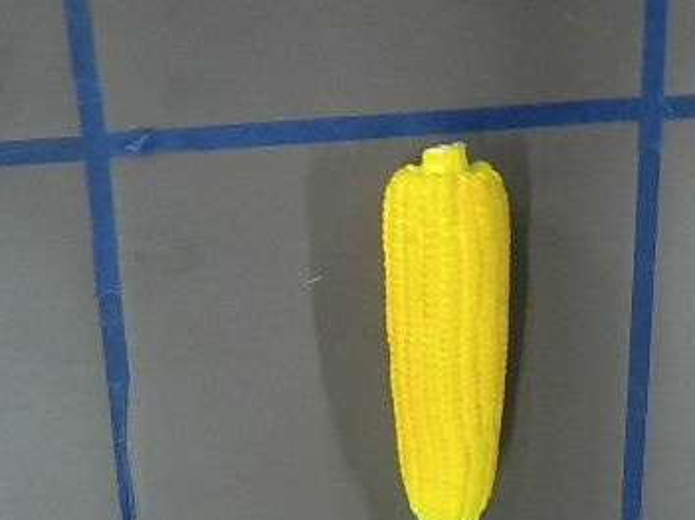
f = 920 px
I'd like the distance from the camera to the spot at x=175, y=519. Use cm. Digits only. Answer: 40.7
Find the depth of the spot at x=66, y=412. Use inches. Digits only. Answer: 15.3
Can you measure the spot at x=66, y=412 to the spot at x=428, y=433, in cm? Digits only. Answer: 15.6
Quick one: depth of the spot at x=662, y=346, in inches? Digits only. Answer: 17.0
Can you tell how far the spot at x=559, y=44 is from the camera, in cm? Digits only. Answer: 39.6
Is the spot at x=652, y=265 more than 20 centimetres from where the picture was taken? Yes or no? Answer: Yes
